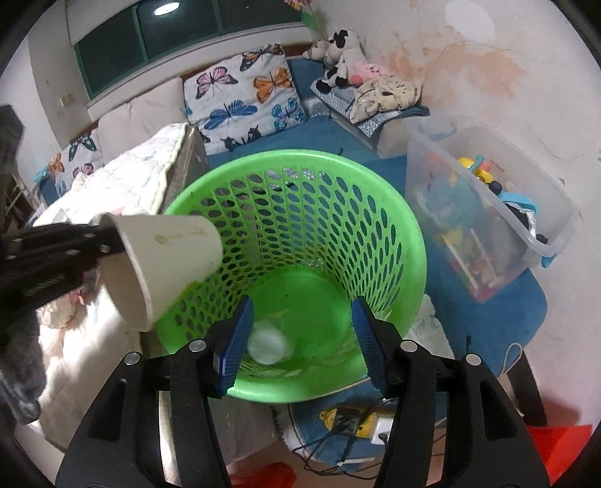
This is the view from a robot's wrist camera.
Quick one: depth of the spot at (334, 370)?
13.6 cm
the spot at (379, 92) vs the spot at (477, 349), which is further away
the spot at (379, 92)
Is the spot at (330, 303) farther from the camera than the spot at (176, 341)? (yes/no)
yes
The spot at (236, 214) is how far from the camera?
31.5 cm
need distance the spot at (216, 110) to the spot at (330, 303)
103.7 cm
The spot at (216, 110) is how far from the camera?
94.3 cm
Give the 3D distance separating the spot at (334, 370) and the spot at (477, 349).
42.8 cm
